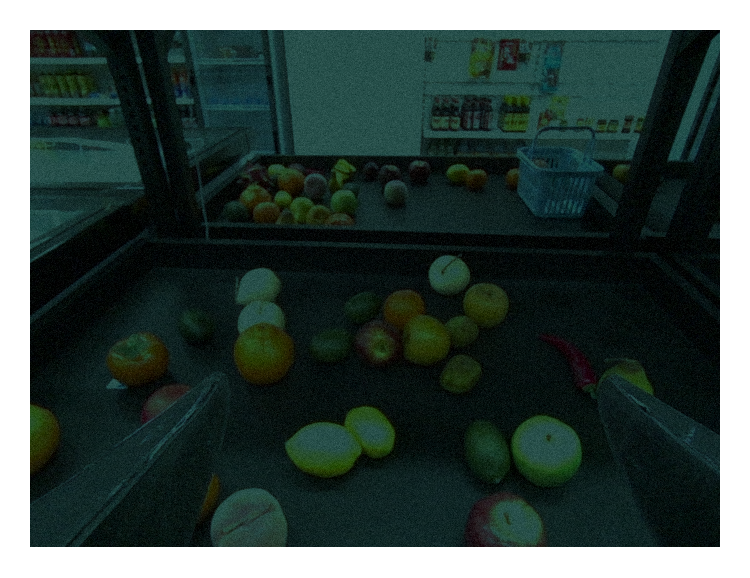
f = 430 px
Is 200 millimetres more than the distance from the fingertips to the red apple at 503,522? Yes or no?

No

